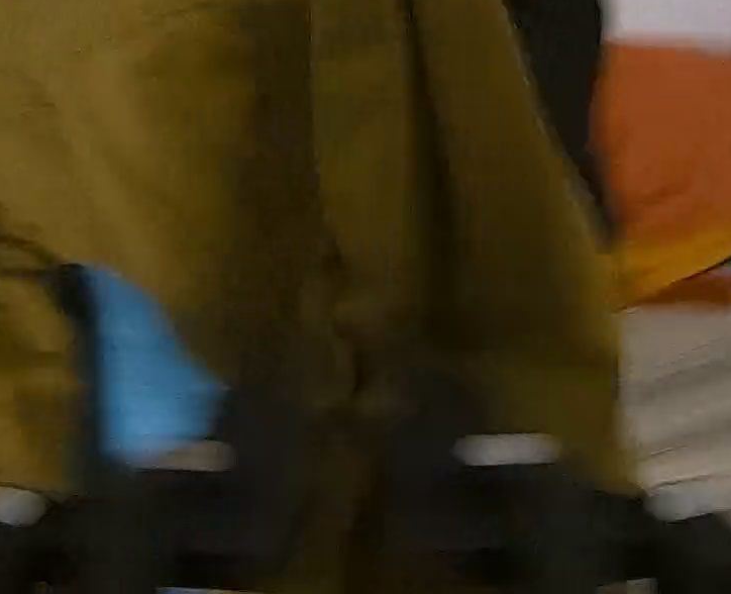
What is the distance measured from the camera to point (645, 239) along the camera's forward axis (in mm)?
550

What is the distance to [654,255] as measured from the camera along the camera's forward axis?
0.56 m

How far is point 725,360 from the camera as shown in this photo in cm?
67.0

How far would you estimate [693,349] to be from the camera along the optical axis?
0.68 m

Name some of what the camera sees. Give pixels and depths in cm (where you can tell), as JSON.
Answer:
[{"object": "shirt", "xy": [94, 94]}, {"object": "orange cloth", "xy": [689, 144], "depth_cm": 54.2}]

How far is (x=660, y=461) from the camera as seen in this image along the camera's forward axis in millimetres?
655

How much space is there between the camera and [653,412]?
0.67 meters
